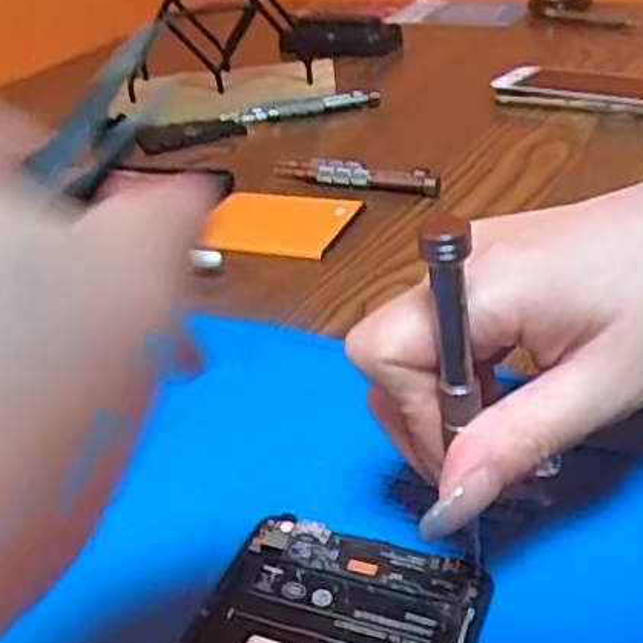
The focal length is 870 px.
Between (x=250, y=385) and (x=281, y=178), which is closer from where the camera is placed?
(x=250, y=385)

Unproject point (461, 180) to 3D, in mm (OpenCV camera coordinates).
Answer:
(82, -83, 512)

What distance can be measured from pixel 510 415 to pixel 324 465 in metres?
0.104

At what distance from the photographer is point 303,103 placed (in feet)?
2.060

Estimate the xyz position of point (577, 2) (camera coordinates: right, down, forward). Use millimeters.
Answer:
(230, -286, 785)

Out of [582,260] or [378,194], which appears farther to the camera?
[378,194]

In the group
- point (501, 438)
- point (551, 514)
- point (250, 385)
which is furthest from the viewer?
point (250, 385)

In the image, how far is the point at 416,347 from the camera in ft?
0.686

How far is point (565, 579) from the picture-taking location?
24.6cm

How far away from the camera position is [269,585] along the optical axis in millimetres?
248

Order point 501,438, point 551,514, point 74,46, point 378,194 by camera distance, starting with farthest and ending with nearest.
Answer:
1. point 74,46
2. point 378,194
3. point 551,514
4. point 501,438

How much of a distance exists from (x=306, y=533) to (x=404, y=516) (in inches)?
1.32

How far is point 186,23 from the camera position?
2.261ft

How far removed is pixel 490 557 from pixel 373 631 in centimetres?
4.3

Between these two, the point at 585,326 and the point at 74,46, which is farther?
the point at 74,46

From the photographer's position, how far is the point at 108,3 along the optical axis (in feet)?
4.526

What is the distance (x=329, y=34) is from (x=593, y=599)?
2.023 ft

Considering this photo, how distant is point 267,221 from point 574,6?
47.4cm

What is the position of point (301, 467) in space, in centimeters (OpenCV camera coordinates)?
(-0.7, 5.0, 29.9)

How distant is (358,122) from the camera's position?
64.2cm

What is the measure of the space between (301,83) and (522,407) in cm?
50.1

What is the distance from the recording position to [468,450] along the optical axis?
0.205m

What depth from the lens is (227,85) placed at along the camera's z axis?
26.83 inches
